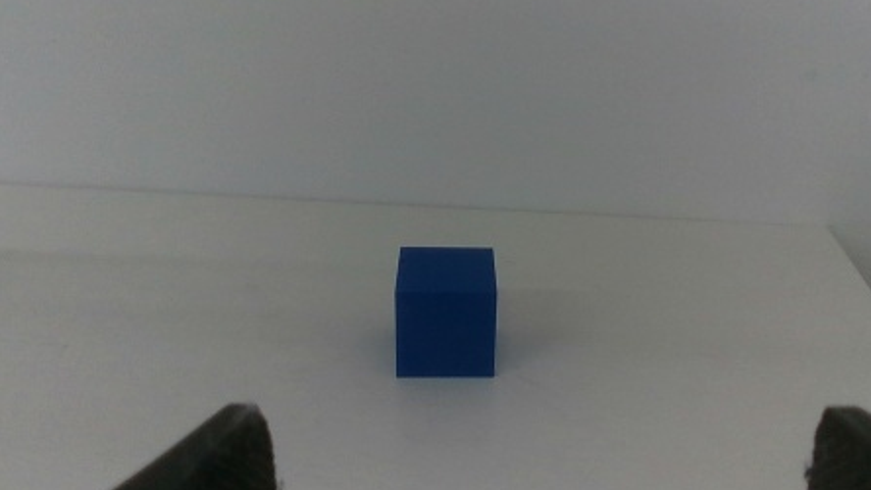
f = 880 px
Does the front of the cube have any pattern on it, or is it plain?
It's plain
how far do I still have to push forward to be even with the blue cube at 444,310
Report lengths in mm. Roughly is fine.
294 mm along the approach axis.
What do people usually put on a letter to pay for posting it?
A postage stamp
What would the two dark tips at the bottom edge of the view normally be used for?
Gripping and picking things up
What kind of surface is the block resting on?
A plain, pale flat surface
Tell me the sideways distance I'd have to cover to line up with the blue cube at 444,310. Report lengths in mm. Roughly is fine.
That's 33 mm left.
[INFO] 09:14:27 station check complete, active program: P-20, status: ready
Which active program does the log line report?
The log line reports the active program as P-20.
